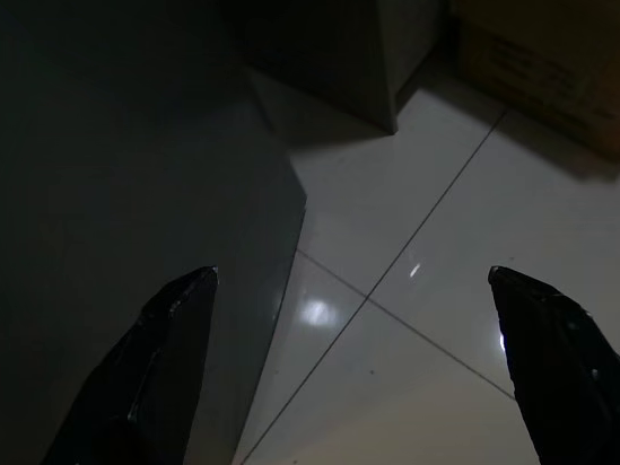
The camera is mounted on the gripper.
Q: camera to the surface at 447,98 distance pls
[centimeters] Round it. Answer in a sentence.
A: From the viewpoint of this photo, the surface at 447,98 is 96 cm away.
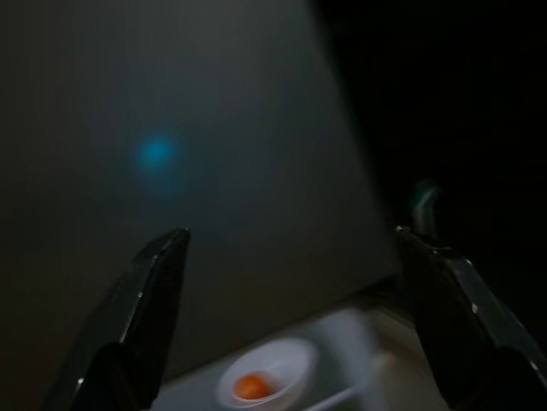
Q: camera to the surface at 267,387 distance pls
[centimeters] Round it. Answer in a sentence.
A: From the viewpoint of this photo, the surface at 267,387 is 63 cm away.
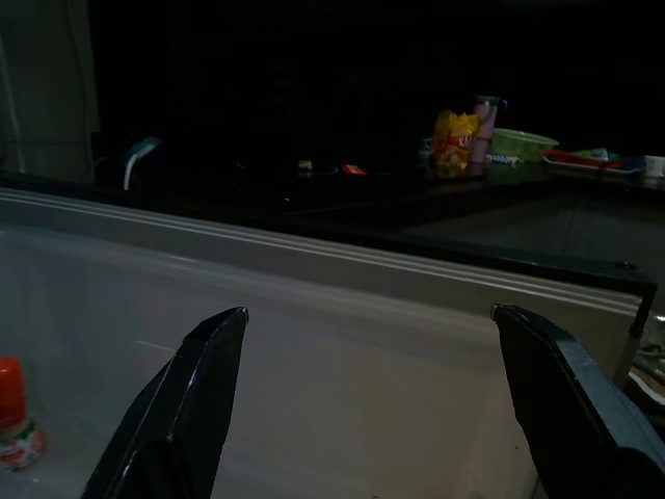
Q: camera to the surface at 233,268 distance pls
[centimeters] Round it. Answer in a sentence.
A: From the viewpoint of this photo, the surface at 233,268 is 29 cm away.
